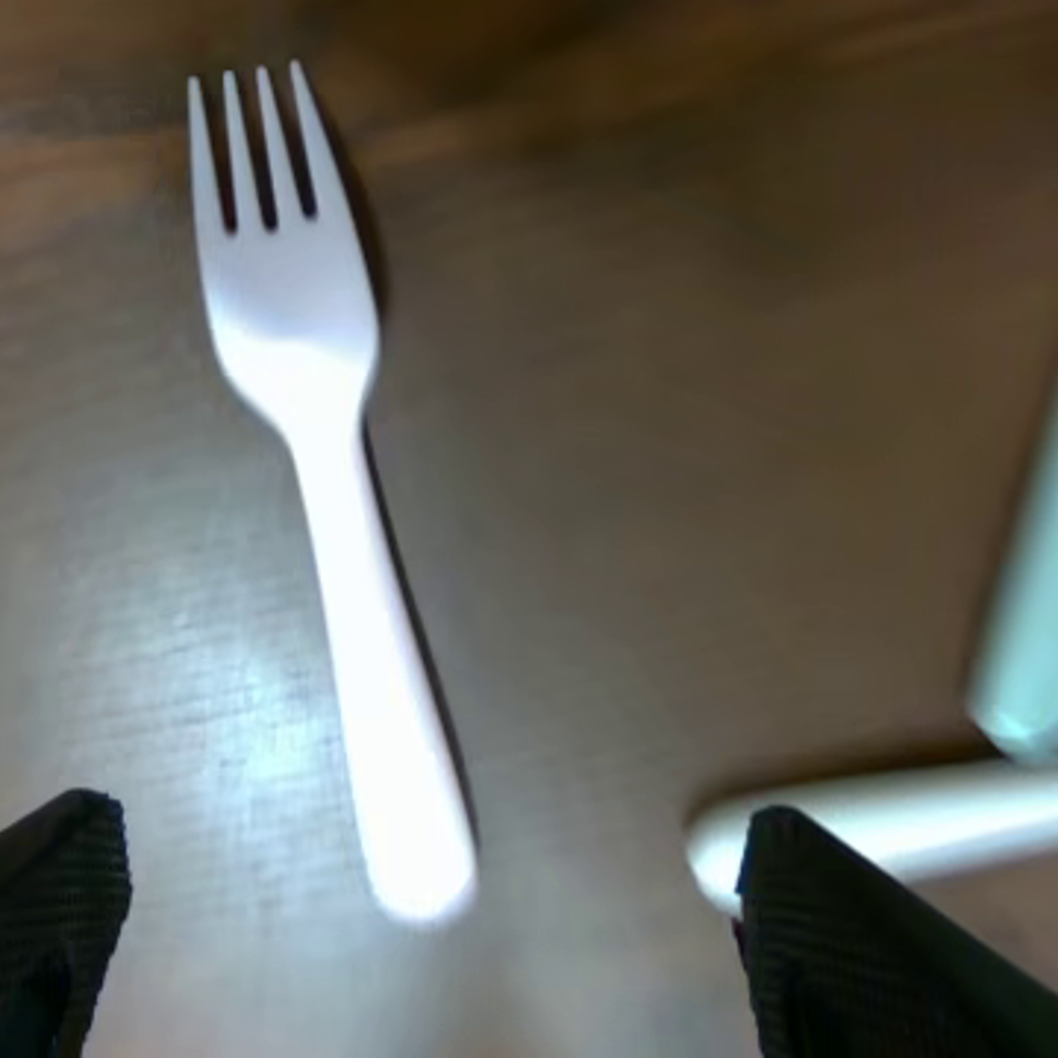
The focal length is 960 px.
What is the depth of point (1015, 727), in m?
0.185
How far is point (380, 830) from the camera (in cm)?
19.2
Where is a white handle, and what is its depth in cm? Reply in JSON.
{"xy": [407, 792], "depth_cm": 18.8}
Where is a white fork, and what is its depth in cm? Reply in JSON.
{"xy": [280, 274], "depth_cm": 15.0}
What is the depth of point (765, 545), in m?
0.174
